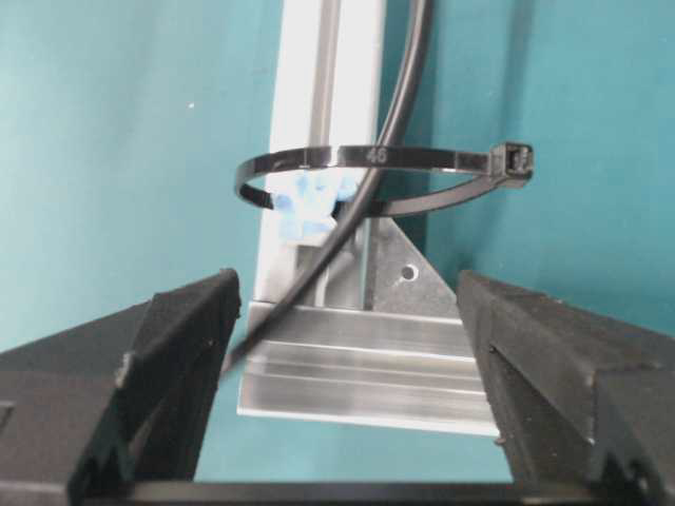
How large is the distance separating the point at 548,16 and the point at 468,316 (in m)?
0.137

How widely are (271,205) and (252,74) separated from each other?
0.225ft

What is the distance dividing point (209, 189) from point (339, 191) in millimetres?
55

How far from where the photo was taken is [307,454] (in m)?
0.201

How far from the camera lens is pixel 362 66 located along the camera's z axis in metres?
0.199

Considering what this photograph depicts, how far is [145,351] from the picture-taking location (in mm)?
89

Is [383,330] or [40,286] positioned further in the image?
[40,286]

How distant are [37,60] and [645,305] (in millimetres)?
211

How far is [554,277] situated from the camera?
0.216 metres

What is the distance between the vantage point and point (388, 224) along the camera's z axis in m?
0.190

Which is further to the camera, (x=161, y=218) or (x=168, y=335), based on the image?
(x=161, y=218)

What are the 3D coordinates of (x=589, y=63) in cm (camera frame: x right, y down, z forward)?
(8.7, -6.7, 23.2)

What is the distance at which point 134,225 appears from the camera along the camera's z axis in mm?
214

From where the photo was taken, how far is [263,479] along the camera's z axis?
199 millimetres

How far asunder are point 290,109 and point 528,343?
11.2 cm

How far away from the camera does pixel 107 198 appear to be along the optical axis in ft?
0.706

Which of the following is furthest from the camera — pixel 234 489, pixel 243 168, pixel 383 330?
pixel 383 330

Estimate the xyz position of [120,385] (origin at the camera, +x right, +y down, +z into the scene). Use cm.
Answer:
(-2.4, 1.4, 7.8)

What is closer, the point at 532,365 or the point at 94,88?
the point at 532,365

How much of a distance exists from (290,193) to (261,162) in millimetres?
28

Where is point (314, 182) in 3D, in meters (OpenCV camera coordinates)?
(-0.005, -0.021, 0.179)

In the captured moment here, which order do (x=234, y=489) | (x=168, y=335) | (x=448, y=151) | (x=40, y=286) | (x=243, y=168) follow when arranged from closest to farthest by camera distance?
1. (x=234, y=489)
2. (x=168, y=335)
3. (x=448, y=151)
4. (x=243, y=168)
5. (x=40, y=286)

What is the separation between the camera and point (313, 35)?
201 mm
